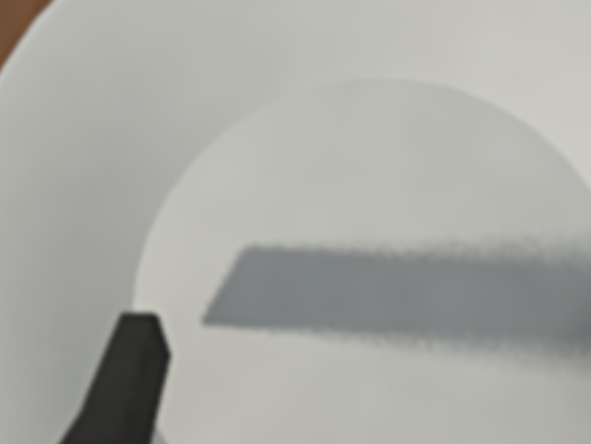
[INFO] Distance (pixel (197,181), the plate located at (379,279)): 4.5 centimeters.
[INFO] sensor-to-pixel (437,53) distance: 11.9 centimeters.
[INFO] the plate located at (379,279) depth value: 12.6 centimeters.
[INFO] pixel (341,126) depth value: 12.5 centimeters.
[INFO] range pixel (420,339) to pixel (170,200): 6.3 centimeters.
